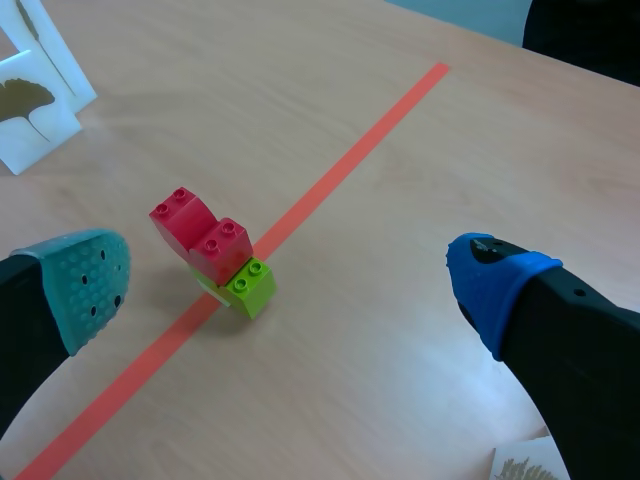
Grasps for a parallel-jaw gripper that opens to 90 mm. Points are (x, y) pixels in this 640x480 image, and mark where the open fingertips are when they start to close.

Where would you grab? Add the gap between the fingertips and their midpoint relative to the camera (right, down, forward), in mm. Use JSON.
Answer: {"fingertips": [[164, 272], [254, 220]], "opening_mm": 74, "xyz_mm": [-84, 6, 285]}

